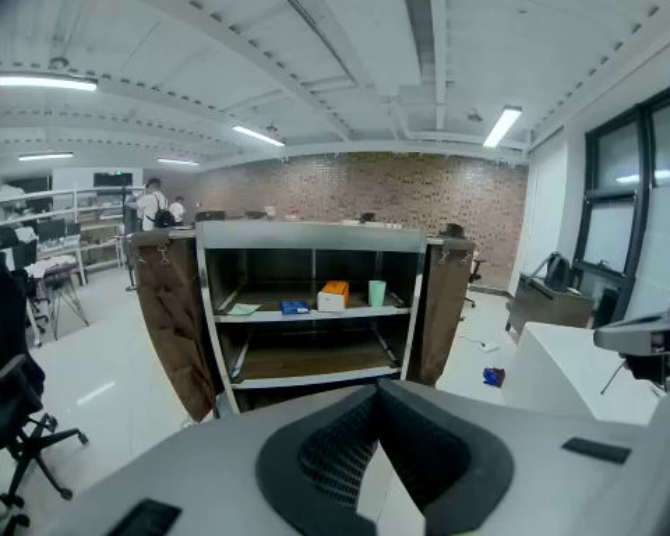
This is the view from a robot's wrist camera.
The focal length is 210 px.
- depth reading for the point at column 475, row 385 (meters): 1.2
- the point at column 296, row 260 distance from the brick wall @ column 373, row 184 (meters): 3.3
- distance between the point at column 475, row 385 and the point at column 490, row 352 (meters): 0.6
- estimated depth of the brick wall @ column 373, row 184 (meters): 3.9
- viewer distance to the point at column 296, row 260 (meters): 1.1
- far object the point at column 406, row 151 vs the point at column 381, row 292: point at column 406, row 151
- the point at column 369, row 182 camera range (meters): 3.9
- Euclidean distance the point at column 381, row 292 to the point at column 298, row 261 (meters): 0.5
